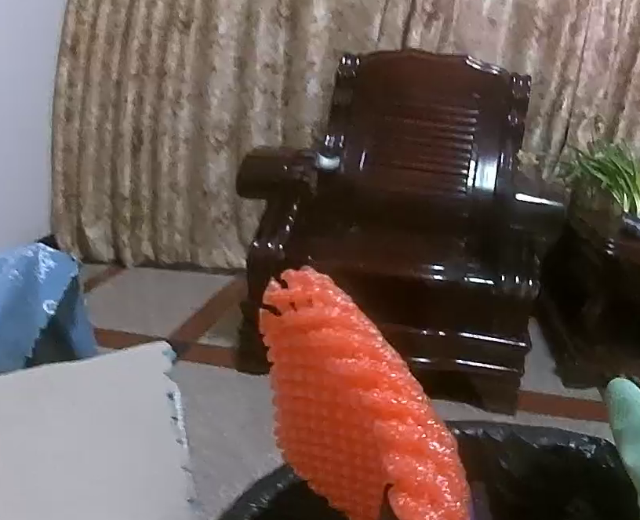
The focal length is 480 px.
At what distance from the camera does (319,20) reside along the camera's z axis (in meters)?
1.81

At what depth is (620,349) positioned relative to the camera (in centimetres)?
129.7

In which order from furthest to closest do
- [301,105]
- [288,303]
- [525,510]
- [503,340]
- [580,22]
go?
1. [301,105]
2. [580,22]
3. [503,340]
4. [525,510]
5. [288,303]

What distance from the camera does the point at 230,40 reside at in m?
1.96

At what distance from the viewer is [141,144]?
214.2 cm

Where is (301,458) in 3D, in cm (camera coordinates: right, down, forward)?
(-0.7, 5.9, 13.6)

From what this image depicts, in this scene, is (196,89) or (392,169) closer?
(392,169)

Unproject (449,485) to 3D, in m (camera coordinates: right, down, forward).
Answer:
(0.027, 0.049, 0.094)

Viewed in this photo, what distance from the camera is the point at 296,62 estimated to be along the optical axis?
1.91 m

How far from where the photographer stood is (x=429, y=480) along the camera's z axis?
0.09 meters

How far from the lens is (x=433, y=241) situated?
153.8 cm

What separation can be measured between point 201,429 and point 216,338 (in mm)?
491

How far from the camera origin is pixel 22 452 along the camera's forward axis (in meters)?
0.33

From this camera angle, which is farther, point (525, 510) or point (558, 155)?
point (558, 155)

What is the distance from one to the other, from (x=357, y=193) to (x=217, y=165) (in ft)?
2.47

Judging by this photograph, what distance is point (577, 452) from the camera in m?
0.29

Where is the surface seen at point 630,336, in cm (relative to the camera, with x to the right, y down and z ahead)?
(104.1, 22.2, 136.3)

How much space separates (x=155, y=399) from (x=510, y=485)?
32.9 centimetres

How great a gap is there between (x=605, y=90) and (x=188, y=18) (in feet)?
5.79

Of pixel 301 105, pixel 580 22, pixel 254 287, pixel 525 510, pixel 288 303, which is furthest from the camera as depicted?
pixel 301 105

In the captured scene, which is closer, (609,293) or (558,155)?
(609,293)

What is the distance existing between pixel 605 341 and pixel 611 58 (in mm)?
1118

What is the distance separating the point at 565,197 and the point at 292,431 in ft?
3.66
